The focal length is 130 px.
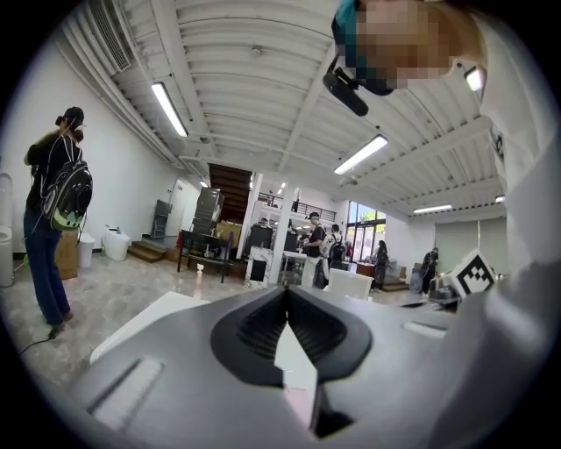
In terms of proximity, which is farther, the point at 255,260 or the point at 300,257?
the point at 300,257

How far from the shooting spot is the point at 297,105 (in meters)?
1.427

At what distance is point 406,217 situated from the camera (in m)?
4.021

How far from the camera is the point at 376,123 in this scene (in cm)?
133.5

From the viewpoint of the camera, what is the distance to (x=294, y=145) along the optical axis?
208.1cm

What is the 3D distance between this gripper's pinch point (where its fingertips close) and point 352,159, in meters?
2.360

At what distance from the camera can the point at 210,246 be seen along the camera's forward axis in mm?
2703

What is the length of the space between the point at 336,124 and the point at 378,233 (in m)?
4.598

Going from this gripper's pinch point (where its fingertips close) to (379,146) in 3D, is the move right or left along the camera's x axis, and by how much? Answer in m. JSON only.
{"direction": "right", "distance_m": 1.288}

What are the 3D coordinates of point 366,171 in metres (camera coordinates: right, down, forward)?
(1.840, -1.153, 2.535)

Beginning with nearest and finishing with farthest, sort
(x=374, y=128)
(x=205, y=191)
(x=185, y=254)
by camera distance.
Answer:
(x=374, y=128) < (x=185, y=254) < (x=205, y=191)

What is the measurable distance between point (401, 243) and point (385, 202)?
6.969 ft

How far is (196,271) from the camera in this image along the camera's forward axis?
238.3cm

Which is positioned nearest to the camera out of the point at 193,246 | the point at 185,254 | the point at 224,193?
the point at 185,254

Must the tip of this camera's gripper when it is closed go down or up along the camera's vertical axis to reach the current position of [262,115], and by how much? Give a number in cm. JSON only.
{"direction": "up", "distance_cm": 172.1}

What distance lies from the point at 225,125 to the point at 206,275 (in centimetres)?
293.2

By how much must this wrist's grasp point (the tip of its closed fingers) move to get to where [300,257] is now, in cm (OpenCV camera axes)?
(34.9, 71.6, 275.4)

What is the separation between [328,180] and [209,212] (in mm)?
3145

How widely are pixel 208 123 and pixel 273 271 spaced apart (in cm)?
334.7

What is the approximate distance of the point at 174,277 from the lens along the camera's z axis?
181.6cm

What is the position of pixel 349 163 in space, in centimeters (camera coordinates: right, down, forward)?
(112.0, -102.8, 201.5)

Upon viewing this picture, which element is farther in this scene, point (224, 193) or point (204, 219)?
point (224, 193)

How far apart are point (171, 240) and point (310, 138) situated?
452.7cm

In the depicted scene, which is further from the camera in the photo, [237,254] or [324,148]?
[237,254]

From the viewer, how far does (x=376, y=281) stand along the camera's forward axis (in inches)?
122.13

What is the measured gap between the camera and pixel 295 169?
3169mm

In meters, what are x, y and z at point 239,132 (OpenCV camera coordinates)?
(-0.843, -1.712, 2.130)
